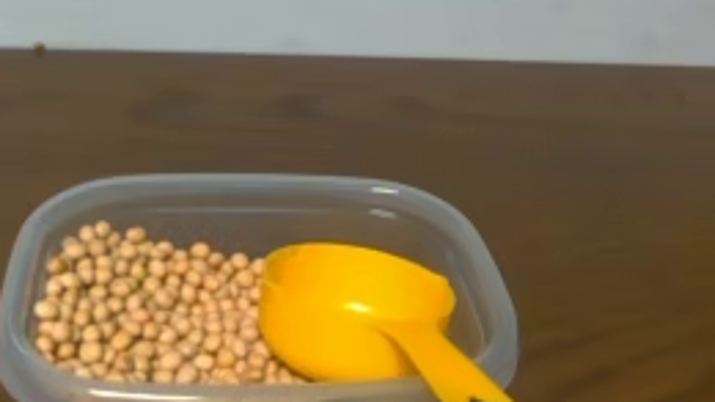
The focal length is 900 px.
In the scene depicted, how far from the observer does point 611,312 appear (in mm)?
411

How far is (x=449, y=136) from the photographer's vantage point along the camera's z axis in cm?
54.2

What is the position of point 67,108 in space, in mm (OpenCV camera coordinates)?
(-170, -54, 515)

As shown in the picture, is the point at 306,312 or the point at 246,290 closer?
the point at 306,312

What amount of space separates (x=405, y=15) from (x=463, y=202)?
0.190 metres

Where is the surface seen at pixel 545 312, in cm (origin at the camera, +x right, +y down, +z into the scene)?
(8.4, 5.0, 40.5)

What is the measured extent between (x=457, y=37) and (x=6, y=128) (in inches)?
12.22

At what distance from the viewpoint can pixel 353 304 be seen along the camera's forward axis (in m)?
0.289

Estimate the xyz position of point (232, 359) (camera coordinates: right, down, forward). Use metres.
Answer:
(-0.040, 0.050, 0.284)

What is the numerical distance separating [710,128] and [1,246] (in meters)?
0.441

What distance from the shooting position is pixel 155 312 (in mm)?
296

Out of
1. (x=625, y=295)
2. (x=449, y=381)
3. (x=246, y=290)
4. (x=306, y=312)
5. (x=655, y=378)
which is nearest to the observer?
(x=449, y=381)

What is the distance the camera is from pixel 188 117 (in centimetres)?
52.5

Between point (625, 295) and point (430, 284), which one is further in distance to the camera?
point (625, 295)

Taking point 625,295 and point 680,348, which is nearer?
point 680,348

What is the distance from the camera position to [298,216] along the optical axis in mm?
332

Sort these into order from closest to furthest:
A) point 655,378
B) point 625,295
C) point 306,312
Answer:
point 306,312 < point 655,378 < point 625,295

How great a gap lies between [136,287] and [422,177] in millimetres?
228

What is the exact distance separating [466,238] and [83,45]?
1.194ft

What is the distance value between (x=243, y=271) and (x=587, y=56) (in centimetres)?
41.9

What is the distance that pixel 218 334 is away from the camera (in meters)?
0.293

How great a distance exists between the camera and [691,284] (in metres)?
0.436

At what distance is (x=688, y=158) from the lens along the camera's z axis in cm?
55.2
